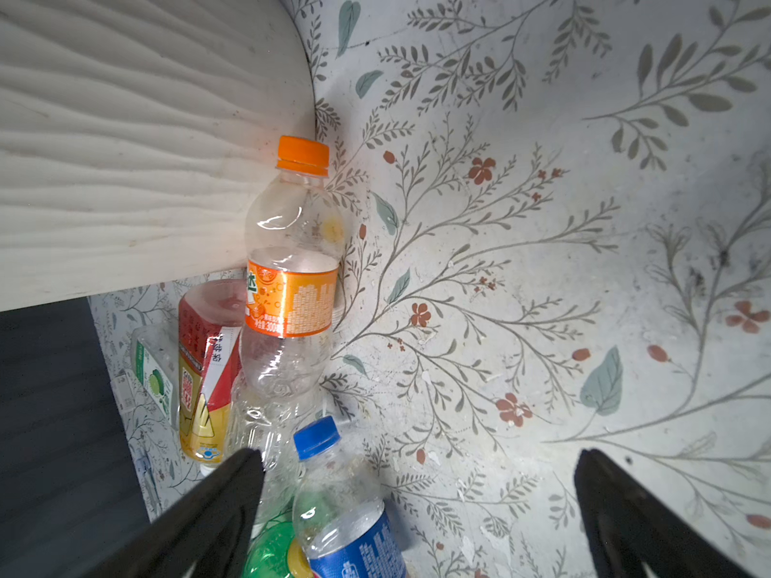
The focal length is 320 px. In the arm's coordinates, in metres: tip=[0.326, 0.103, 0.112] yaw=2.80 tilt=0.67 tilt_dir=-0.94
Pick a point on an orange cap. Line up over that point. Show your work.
Orange cap: at (303, 155)
Going straight down, the gripper lands at: (517, 362)
Gap right in the image ≈ -0.116 m
Gap up in the image ≈ 0.109 m
Image right, in the arm's axes = (cos(yaw), sin(yaw)) = (cos(2.80), sin(2.80)) = (-0.942, 0.335)
Image up, in the arm's axes = (-sin(yaw), cos(yaw)) = (-0.335, -0.942)
Move = gap right × image right + gap up × image up = -0.116 × (-0.942, 0.335) + 0.109 × (-0.335, -0.942) = (0.073, -0.142) m
New position = tip + move = (0.326, 0.103) + (0.073, -0.142) = (0.399, -0.039) m
Distance to move = √(0.073² + (-0.142)²) = 0.160 m
Already lined up (within 0.02 m)? 0.160 ≥ 0.02, so no
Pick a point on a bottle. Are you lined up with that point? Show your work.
Bottle: at (345, 536)
Going straight down, the gripper lands at: (517, 362)
Gap right in the image ≈ -0.094 m
Gap up in the image ≈ -0.114 m
Image right, in the arm's axes = (cos(yaw), sin(yaw)) = (cos(2.80), sin(2.80)) = (-0.942, 0.335)
Image up, in the arm's axes = (-sin(yaw), cos(yaw)) = (-0.335, -0.942)
Move = gap right × image right + gap up × image up = -0.094 × (-0.942, 0.335) + (-0.114) × (-0.335, -0.942) = (0.127, 0.076) m
New position = tip + move = (0.326, 0.103) + (0.127, 0.076) = (0.453, 0.179) m
Distance to move = √(0.127² + 0.076²) = 0.148 m
Lined up (within 0.02 m)? 0.148 ≥ 0.02, so no
